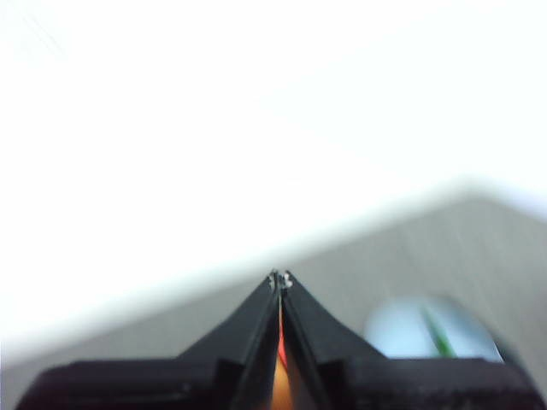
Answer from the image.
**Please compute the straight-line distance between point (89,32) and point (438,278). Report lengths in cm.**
Roughly 75.8 cm

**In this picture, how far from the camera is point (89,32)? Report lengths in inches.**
Roughly 22.8 in

